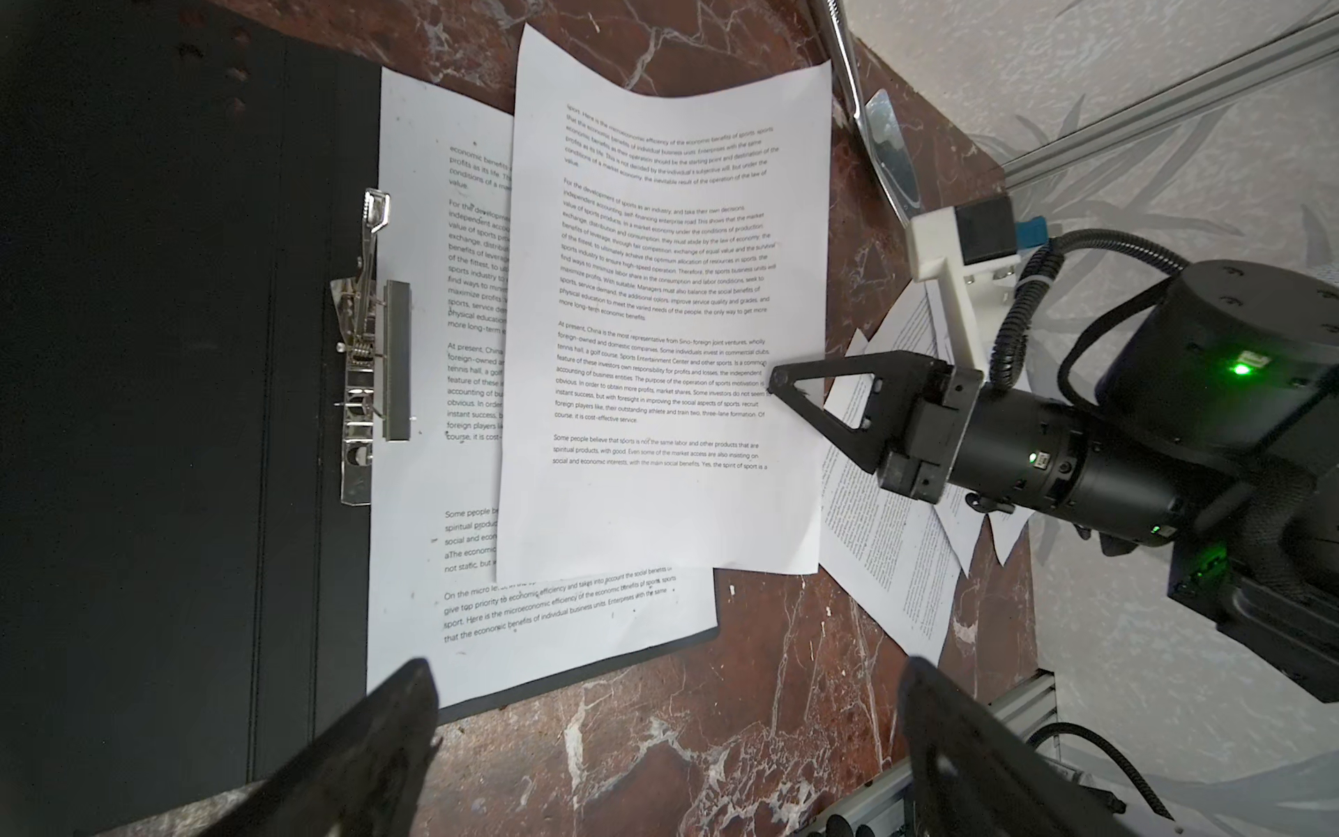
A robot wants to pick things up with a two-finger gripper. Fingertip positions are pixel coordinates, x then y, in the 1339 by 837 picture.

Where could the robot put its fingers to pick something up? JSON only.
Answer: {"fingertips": [[315, 315], [430, 326]]}

